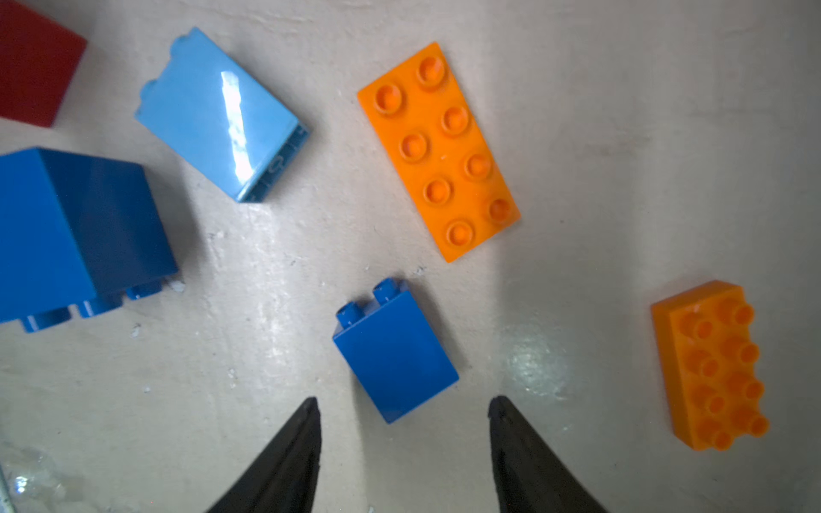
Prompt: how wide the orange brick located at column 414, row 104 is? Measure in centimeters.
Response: Close to 3.2 cm.

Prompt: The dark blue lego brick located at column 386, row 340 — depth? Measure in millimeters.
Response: 105 mm, roughly.

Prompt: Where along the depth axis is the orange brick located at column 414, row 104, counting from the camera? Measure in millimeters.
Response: Estimated at 98 mm.

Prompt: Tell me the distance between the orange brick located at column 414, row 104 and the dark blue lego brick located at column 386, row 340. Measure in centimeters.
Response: Roughly 7.8 cm.

